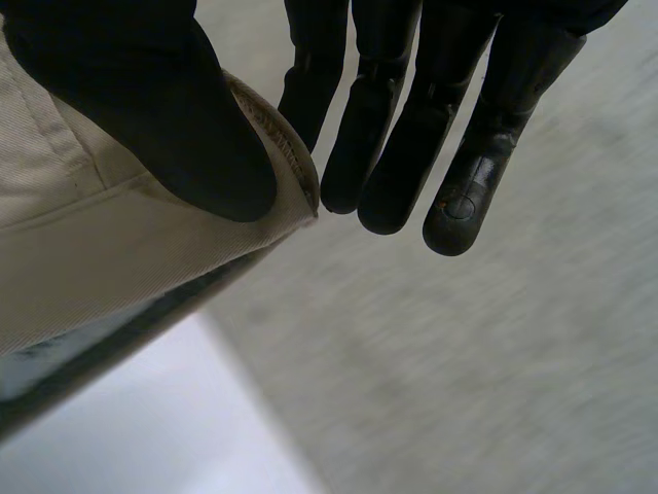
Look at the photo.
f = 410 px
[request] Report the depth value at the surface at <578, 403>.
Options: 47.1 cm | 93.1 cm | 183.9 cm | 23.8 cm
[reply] 47.1 cm
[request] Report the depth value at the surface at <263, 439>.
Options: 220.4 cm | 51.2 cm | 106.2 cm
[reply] 51.2 cm
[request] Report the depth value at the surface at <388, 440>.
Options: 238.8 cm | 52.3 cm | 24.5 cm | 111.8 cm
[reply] 52.3 cm
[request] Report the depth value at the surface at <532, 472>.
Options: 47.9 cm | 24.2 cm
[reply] 47.9 cm
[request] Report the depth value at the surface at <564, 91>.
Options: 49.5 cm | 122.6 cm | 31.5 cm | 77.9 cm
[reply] 49.5 cm
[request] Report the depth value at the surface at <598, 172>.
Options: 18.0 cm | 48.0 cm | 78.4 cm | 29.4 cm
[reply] 48.0 cm
